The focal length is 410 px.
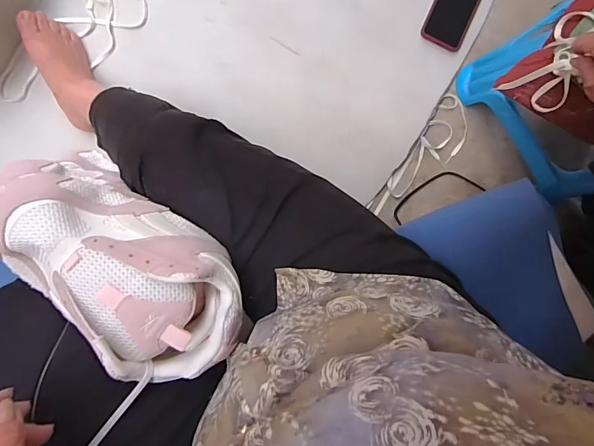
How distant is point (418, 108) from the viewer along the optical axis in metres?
0.72

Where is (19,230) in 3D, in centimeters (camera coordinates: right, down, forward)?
(-22.6, 0.4, 35.8)

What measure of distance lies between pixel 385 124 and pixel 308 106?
0.485 ft

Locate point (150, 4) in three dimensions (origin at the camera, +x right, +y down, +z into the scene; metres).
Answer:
(-0.256, -0.387, 0.703)

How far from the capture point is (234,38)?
0.71 m

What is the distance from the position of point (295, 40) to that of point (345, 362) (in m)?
0.61

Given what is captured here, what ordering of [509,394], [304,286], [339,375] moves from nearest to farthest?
1. [509,394]
2. [339,375]
3. [304,286]

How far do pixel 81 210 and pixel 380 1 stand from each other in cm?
60.8

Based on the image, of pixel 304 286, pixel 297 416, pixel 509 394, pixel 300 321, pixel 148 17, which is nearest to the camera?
pixel 509 394

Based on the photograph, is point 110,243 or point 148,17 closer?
point 110,243

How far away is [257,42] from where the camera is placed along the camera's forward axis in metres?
0.71

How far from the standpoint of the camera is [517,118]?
2.150 ft

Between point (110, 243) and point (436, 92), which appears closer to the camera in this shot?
point (110, 243)

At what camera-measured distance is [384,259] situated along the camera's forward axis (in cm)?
39.6

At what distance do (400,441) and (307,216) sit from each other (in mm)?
228

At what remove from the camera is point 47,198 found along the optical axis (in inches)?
14.44

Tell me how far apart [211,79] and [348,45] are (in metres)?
0.26

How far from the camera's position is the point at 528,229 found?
47.3 cm

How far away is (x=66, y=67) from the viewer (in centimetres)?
66.0

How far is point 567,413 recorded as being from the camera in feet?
0.63

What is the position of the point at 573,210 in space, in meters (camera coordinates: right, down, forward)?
(0.524, -0.024, 0.726)

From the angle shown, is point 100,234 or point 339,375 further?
point 100,234

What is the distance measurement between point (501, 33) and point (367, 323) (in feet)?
2.24
